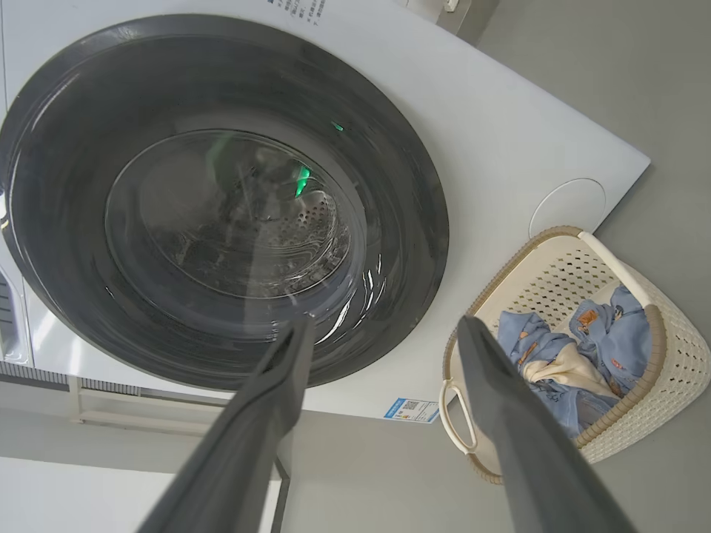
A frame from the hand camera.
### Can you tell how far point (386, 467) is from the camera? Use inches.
The depth is 33.8 in.

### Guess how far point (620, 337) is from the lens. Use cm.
34.1 cm, roughly.

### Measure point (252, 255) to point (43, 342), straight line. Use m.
Around 0.299 m, point to point.

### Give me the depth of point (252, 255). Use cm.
Looks like 49.9 cm.

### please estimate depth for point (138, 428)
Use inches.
Point (138, 428) sits about 61.2 in away.

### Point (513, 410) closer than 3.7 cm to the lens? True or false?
false

